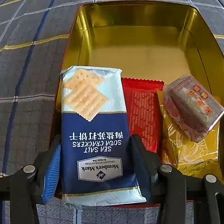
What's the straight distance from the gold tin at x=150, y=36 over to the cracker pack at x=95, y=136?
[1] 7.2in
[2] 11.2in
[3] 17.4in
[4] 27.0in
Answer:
[1]
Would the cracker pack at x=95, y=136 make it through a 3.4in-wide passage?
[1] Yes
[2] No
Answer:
[1]
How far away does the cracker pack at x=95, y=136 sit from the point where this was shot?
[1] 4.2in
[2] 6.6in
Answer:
[1]
